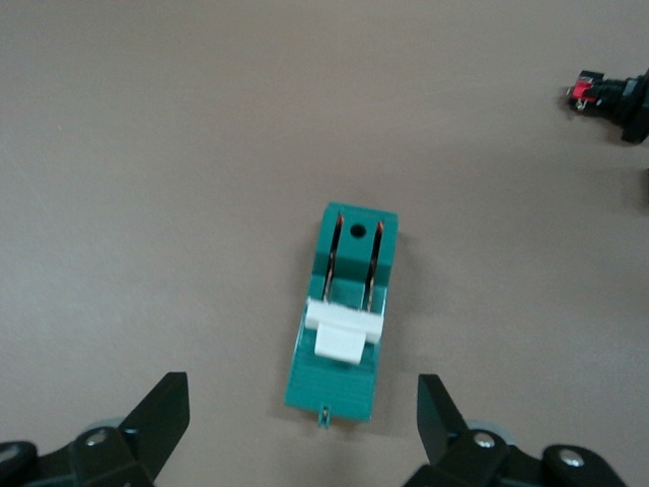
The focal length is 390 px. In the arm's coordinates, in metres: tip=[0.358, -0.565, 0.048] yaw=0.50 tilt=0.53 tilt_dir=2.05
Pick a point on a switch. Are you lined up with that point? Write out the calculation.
Switch: pixel (350, 305)
Going straight down, the gripper lands at: (305, 401)
Gap right in the picture ≈ 0.024 m
Gap up in the picture ≈ 0.045 m
Picture right, in the arm's axes = (cos(yaw), sin(yaw)) = (cos(0.50), sin(0.50)) = (0.878, 0.479)
Picture up, in the arm's axes = (-sin(yaw), cos(yaw)) = (-0.479, 0.878)
Move = gap right × picture right + gap up × picture up = 0.024 × (0.878, 0.479) + 0.045 × (-0.479, 0.878) = (0.000, 0.051) m
Goal = tip + move = (0.358, -0.565) + (0.000, 0.051) = (0.358, -0.514) m
Length of the move = √(0.000² + 0.051²) = 0.051 m
Lined up (within 0.02 m)? 0.051 ≥ 0.02, so no
